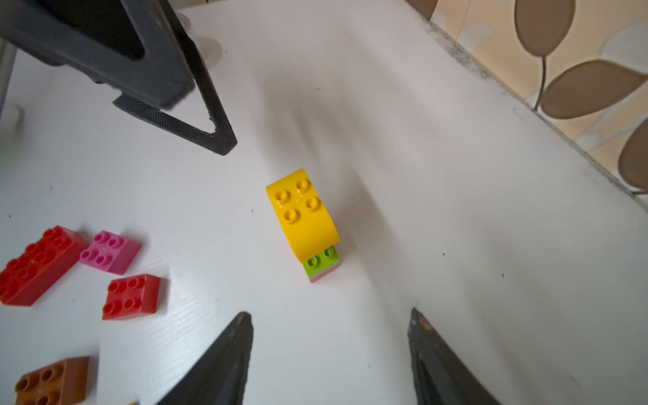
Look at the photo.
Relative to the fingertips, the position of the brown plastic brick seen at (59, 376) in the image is lower.
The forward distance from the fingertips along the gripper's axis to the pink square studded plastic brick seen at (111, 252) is 111 mm.
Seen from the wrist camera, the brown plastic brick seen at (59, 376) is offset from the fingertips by 215 mm left.
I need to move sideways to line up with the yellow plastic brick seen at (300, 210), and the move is 20 mm left.
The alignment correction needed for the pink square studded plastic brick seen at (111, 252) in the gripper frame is 211 mm left and 53 mm down.
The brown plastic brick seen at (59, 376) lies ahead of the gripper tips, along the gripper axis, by 39 mm.
